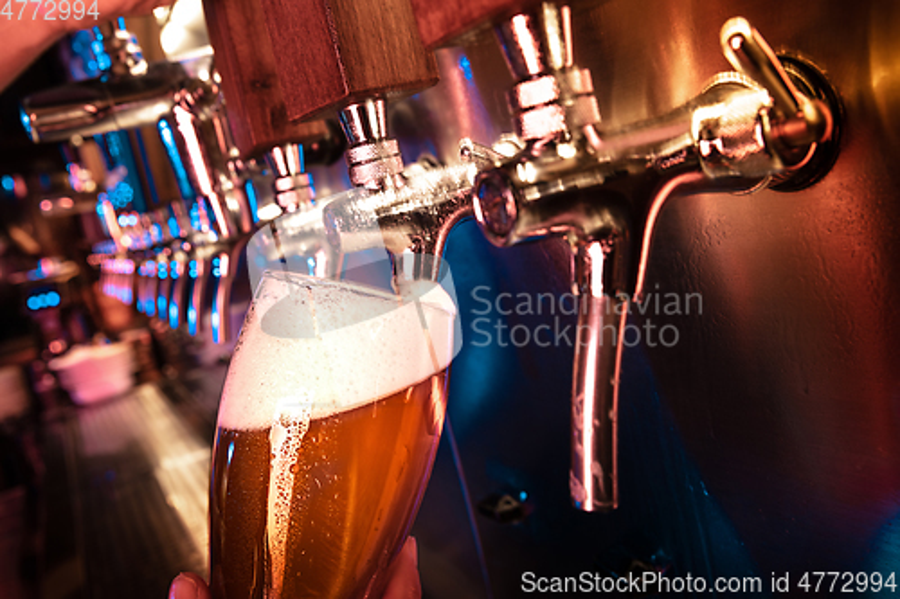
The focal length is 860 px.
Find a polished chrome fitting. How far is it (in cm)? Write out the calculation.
Pixel: (371, 146)
Edges: (359, 103), (382, 187)
Apparent span = sqrt((382 - 359)^2 + (187 - 103)^2) = 87 px
True span: about 3.3 cm
Depth = focal length * true span / apparent span = 860 * 3.3 / 87 = 32.6 cm
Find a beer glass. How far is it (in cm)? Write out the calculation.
Pixel: (324, 438)
Edges: (278, 596), (371, 290)
Apparent span = sqrt((371 - 278)^2 + (596 - 290)^2) = 320 px
True span: about 11.7 cm
Depth = focal length * true span / apparent span = 860 * 11.7 / 320 = 31.4 cm
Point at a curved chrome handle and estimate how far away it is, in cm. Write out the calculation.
Pixel: (778, 85)
Edges: (726, 22), (818, 141)
Apparent span = sqrt((818 - 726)^2 + (141 - 22)^2) = 150 px
True span: about 4.4 cm
Depth = focal length * true span / apparent span = 860 * 4.4 / 150 = 25.2 cm
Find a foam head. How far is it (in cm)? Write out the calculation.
Pixel: (332, 348)
Edges: (229, 373), (456, 317)
Apparent span = sqrt((456 - 229)^2 + (373 - 317)^2) = 234 px
True span: about 8.5 cm
Depth = focal length * true span / apparent span = 860 * 8.5 / 234 = 31.2 cm
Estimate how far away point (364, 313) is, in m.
0.310
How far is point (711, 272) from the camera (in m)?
0.356
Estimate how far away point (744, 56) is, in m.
0.240
